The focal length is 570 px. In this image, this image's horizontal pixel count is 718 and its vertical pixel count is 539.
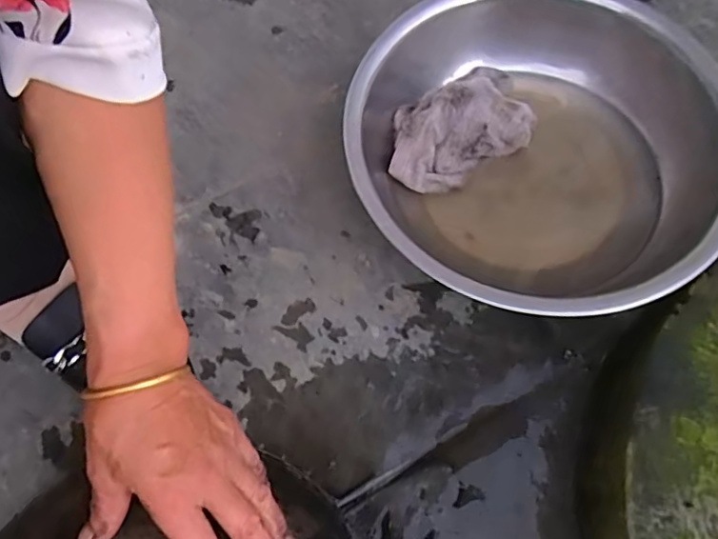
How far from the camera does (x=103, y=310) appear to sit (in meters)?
0.306

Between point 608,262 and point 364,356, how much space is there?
0.744 feet

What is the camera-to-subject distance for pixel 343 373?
0.483 meters

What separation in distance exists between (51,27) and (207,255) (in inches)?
11.66

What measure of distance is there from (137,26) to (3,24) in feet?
0.180

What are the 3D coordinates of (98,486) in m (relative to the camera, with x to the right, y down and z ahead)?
(-0.150, 0.125, 0.329)

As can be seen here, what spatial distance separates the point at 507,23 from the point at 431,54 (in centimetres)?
7.8

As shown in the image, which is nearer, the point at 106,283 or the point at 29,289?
the point at 106,283

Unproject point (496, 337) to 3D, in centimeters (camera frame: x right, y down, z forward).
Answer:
(12.0, 5.9, 49.7)

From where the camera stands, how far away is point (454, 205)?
0.529 metres

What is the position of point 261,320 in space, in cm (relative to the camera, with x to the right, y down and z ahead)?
(-8.6, 4.5, 50.2)

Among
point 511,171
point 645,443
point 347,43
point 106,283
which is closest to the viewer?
point 106,283

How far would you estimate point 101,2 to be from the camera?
244 mm

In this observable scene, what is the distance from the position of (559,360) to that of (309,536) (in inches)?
9.83

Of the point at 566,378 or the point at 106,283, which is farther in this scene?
the point at 566,378

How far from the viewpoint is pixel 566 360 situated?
1.592ft

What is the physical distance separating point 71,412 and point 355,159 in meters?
0.315

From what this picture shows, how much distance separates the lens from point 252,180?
55.8 cm

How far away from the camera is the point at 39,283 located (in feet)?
1.283

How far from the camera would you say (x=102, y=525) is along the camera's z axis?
0.341m

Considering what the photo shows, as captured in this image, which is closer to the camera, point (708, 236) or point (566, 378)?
point (708, 236)

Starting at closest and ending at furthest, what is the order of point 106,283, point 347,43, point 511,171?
point 106,283
point 511,171
point 347,43

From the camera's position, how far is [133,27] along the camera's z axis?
265 millimetres
